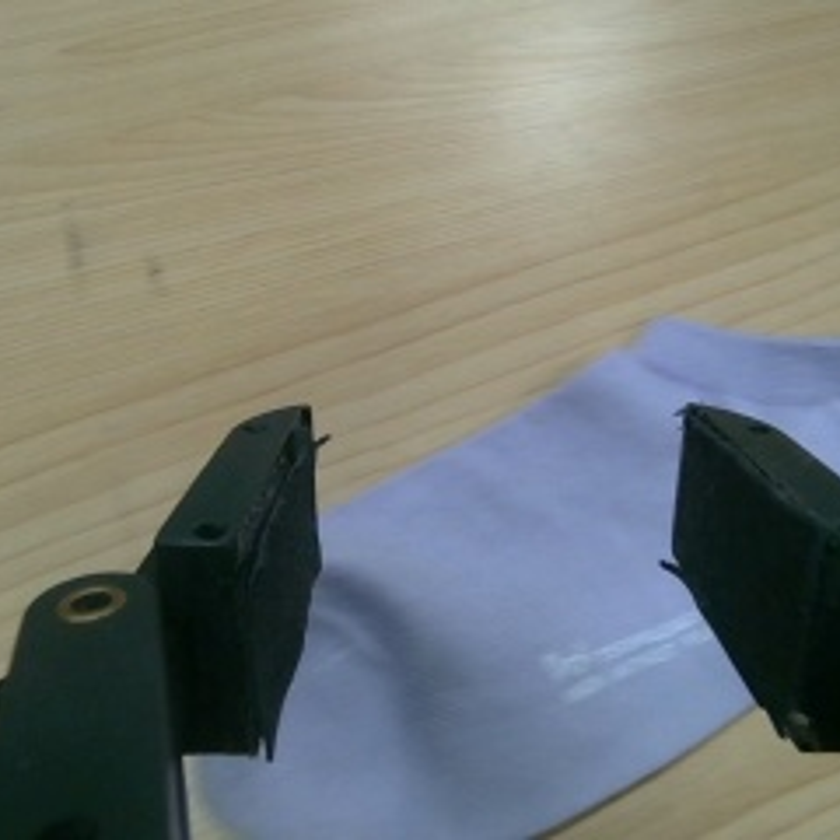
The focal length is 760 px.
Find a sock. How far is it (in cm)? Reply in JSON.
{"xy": [516, 673], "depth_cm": 15.2}
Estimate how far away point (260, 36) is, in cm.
27.6
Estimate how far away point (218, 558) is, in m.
0.070
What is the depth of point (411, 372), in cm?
19.9
